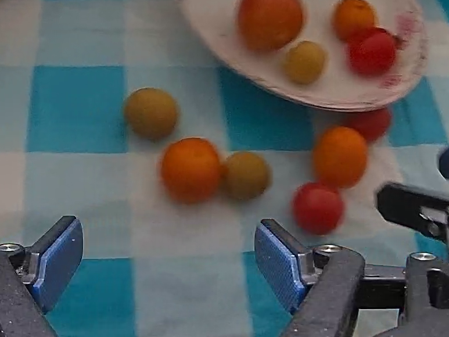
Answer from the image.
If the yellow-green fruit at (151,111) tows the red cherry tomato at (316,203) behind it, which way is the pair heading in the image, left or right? left
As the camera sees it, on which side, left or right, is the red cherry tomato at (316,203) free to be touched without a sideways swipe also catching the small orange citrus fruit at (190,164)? right
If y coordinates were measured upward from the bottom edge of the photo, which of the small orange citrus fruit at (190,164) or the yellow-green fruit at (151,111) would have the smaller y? the small orange citrus fruit
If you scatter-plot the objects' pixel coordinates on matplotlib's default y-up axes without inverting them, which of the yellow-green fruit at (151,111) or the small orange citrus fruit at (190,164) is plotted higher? the small orange citrus fruit
